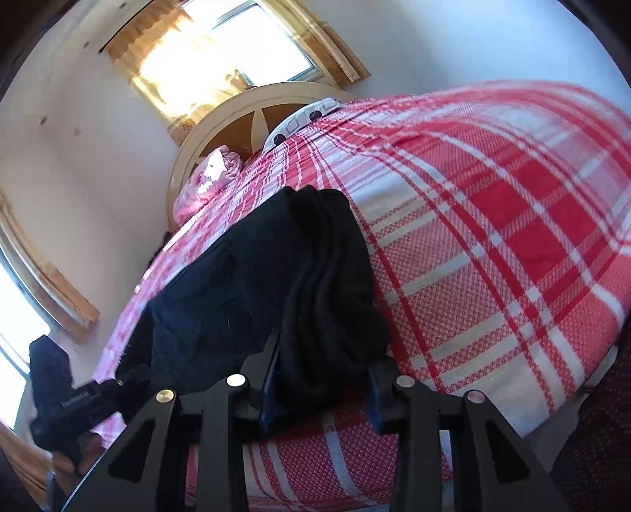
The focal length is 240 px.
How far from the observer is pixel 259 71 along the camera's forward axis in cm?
138.7

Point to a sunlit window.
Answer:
(221, 54)

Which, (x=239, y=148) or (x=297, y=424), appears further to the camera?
(x=239, y=148)

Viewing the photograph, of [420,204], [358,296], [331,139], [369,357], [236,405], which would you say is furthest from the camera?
[331,139]

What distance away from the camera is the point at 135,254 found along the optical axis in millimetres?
1888

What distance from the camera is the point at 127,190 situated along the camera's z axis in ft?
5.381

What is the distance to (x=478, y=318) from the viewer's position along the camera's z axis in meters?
0.098

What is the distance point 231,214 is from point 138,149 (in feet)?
5.997

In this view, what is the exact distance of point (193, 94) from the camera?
4.389ft

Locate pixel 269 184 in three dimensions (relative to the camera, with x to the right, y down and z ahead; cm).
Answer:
(-12.5, -22.0, 58.8)

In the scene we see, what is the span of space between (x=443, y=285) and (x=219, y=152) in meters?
1.586

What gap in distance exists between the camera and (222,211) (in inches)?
30.66

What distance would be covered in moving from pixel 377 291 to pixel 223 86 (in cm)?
203.2

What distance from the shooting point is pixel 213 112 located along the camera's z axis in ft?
4.679

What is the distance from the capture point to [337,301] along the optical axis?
0.117 metres

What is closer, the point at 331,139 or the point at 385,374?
the point at 385,374

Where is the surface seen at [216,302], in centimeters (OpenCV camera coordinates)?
(-7.4, 2.3, 16.3)

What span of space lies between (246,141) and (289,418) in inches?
76.19
